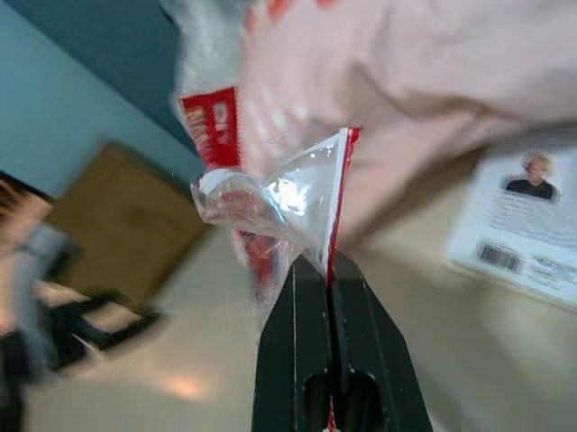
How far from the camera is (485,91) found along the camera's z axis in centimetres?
21.8

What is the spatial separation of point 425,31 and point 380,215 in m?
0.137

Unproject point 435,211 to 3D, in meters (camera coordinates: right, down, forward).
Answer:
(0.112, 0.000, 0.275)

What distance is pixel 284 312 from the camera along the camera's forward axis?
7.7 centimetres

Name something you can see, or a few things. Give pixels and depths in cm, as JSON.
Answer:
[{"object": "white printed card", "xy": [527, 221], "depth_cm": 22.5}]

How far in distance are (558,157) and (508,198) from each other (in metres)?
0.037

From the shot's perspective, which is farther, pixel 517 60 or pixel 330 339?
pixel 517 60

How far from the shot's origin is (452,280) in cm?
24.4

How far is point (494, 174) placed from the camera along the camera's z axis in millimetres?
249

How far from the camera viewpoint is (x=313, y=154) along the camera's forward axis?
0.123 metres

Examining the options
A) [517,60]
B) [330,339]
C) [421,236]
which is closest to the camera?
[330,339]

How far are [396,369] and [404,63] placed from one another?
0.695ft

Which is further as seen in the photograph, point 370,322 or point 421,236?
point 421,236

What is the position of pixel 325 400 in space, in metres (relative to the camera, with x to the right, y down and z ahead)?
(0.007, 0.035, 0.068)

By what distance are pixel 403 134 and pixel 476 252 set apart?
9.3 centimetres

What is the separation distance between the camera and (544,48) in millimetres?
190

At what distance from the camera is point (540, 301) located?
20.7 centimetres

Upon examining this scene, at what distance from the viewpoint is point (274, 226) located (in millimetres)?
130
